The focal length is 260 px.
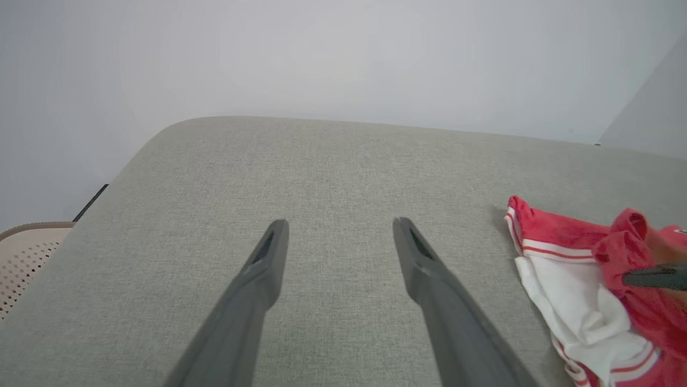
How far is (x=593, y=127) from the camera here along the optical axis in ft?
2.160

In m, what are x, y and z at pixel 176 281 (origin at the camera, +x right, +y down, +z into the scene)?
(-0.143, 0.083, 0.226)

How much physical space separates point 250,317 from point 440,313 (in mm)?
49

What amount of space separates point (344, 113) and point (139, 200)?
1.435ft

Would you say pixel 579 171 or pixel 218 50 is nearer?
pixel 579 171

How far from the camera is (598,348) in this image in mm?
186

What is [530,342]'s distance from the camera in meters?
0.205

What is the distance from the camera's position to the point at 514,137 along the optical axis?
433 millimetres

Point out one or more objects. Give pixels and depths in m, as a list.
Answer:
- garment (569,290): 0.225 m

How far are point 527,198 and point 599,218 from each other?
85mm

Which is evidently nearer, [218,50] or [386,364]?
[386,364]

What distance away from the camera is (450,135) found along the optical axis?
1.401 feet

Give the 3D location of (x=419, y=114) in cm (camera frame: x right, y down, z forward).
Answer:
(18.9, -17.2, 61.9)

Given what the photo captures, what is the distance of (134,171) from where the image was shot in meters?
0.344

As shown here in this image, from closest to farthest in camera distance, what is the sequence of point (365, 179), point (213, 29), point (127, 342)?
point (127, 342)
point (365, 179)
point (213, 29)

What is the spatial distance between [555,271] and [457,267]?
0.291 feet

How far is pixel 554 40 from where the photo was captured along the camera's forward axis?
519mm

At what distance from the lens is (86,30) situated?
47.3cm
